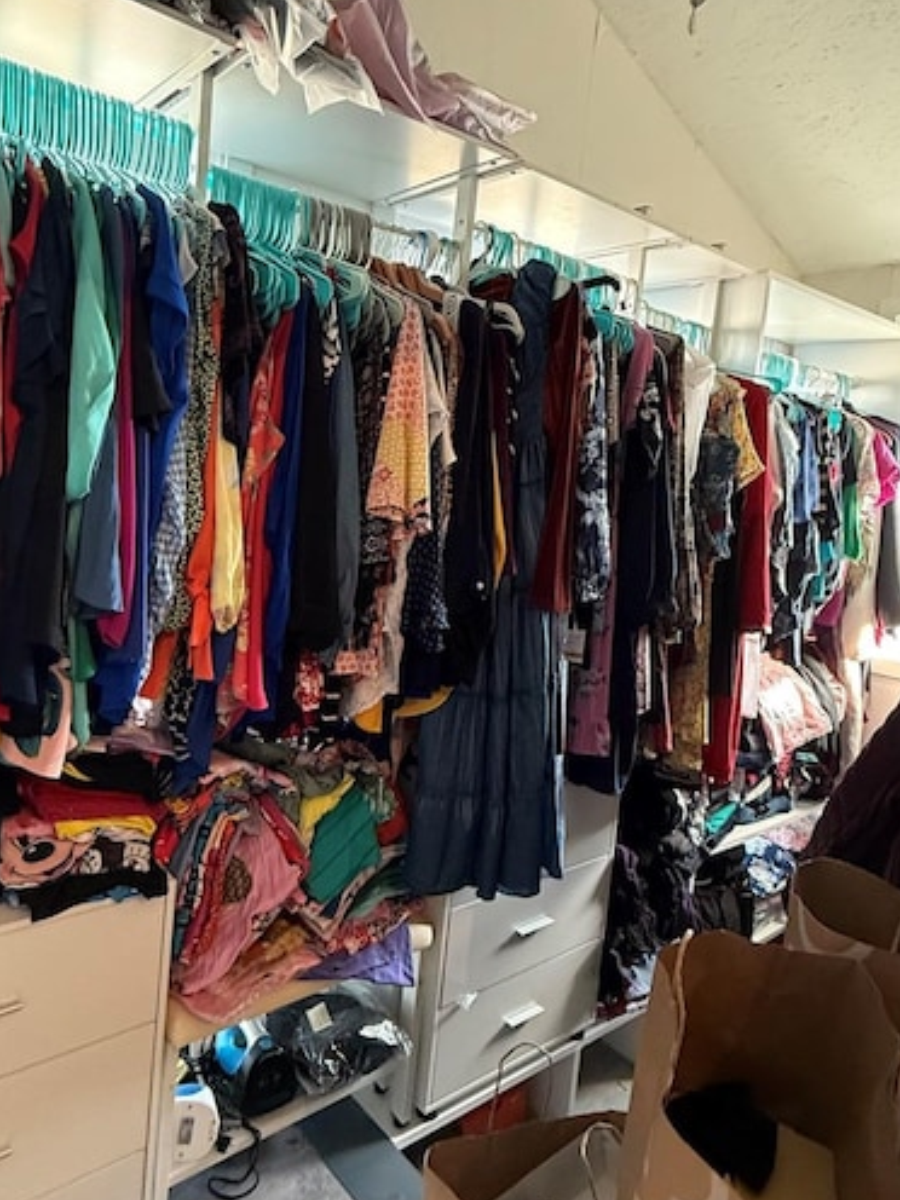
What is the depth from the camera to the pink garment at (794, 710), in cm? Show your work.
Edge pixels: (766, 653), (820, 741)
Actual size parallel to the image plane ≈ 31.5 cm
Size in pixels = sqrt((820 - 766)^2 + (741 - 653)^2) = 103 px
Focal length ≈ 850 px
Depth = focal length * actual size / size in pixels = 850 * 31.5 / 103 = 260.0 cm
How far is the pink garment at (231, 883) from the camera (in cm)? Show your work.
Edge pixels: (266, 792), (185, 1001)
Actual size parallel to the image plane ≈ 42.1 cm
Size in pixels = sqrt((266 - 185)^2 + (1001 - 792)^2) = 224 px
Depth = focal length * actual size / size in pixels = 850 * 42.1 / 224 = 159.8 cm
